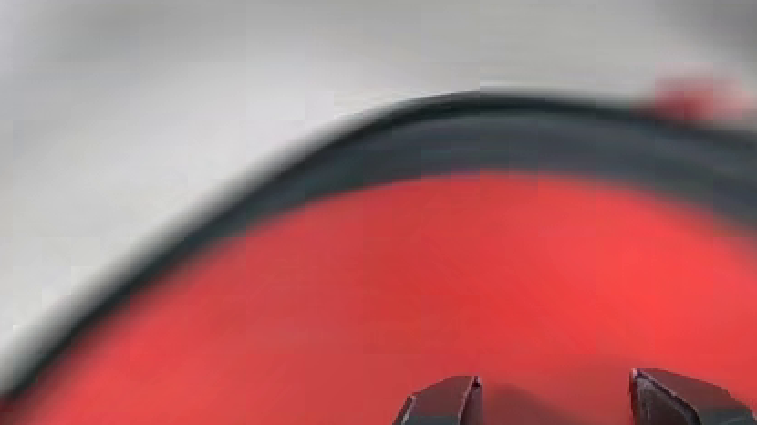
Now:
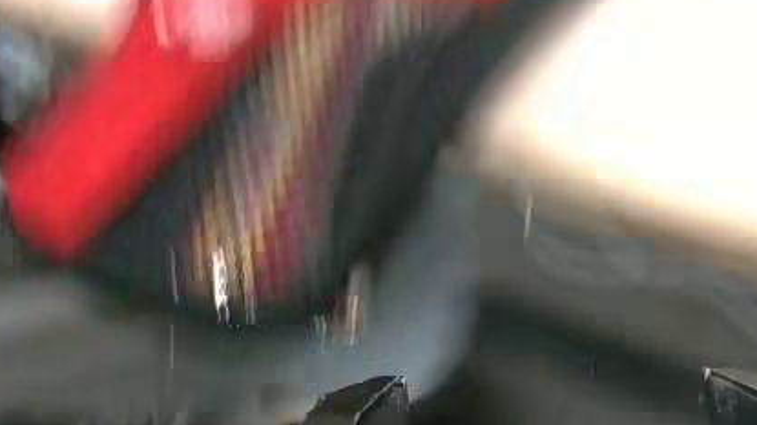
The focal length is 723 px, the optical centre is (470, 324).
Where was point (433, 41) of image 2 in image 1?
out of view
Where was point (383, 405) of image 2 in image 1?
on the gripper
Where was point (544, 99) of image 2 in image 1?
out of view
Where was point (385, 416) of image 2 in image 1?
on the gripper
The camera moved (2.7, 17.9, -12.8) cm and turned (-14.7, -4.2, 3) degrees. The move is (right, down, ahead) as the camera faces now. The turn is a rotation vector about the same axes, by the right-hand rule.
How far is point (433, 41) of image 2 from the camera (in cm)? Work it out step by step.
Match in image 1: out of view, so can't triangulate
Depth ≈ 19.8 cm
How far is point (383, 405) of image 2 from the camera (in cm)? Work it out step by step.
Match in image 1: it moves with the camera, so can't triangulate
Depth ≈ 9.1 cm
